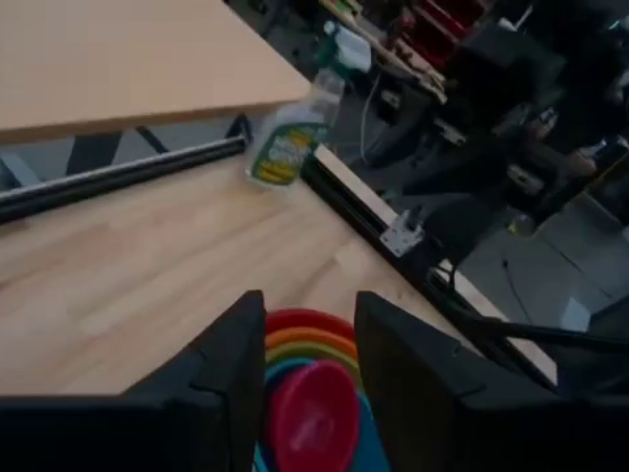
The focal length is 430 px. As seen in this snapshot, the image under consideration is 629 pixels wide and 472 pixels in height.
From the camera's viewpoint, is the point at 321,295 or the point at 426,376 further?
the point at 321,295

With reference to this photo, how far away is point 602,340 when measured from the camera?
26.84 inches

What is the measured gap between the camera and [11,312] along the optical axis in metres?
0.358

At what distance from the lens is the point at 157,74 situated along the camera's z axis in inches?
27.14

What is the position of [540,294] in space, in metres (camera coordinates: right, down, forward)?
(1.686, 0.438, 3.306)

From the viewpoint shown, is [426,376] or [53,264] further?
[53,264]

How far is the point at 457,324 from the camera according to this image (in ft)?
2.547

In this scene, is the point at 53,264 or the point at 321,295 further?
the point at 321,295

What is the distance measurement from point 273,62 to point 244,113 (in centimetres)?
28.8

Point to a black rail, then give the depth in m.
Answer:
(54, 197), 0.450 m

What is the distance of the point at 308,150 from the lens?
69.4cm

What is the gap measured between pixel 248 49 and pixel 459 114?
2.485ft

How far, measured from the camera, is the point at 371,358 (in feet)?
0.303

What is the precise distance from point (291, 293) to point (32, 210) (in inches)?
13.09

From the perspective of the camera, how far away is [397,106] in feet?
1.356

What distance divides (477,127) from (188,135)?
0.479 m

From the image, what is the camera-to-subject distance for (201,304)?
0.488 m

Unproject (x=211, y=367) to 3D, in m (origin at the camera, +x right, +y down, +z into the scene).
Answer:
(-0.016, 0.021, 0.066)
